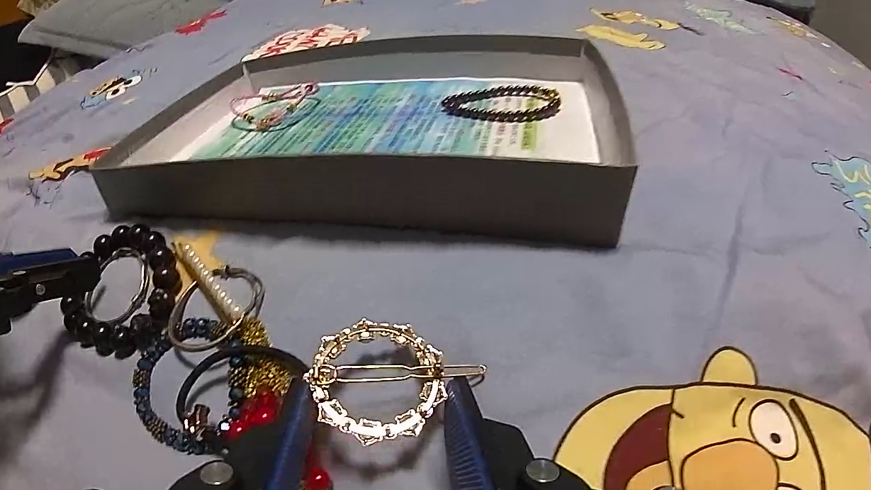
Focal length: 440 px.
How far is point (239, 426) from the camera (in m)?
0.145
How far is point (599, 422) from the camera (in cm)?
11.0
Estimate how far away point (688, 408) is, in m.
0.103
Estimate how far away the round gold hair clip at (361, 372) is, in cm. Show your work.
Real span ≈ 3.8 cm
Edges: (318, 349), (433, 410)
Span in pixels = √((433 - 318)² + (410 - 349)²) = 130 px
Depth = focal length · real span / span in pixels = 440 · 3.8 / 130 = 12.9 cm
